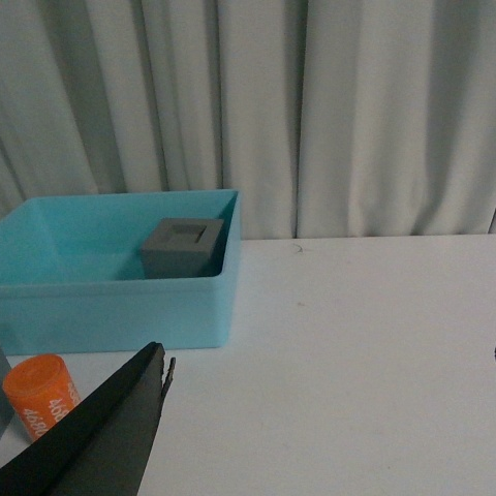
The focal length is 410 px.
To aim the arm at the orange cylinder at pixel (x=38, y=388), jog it 20.5 cm left and 19.0 cm down.
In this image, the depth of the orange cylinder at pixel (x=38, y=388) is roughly 33.0 cm.
